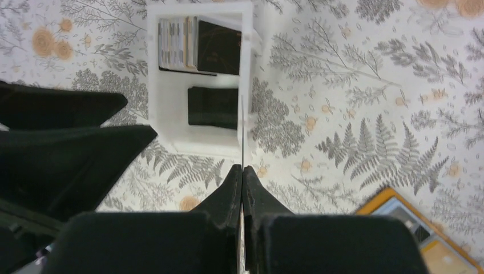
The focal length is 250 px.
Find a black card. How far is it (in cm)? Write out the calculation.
Location: (219, 38)
Endpoints: (217, 72), (220, 25)
Size in pixels = √((220 - 217)² + (72 - 25)²) = 47 px
Real size ≈ 5.0 cm
Depth = focal length · real size / size in pixels = 250 · 5.0 / 47 = 26.6 cm
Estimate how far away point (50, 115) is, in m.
0.19
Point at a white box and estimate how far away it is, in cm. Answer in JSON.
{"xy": [205, 141], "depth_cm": 33.1}
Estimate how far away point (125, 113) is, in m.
0.39
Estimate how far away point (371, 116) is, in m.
0.31
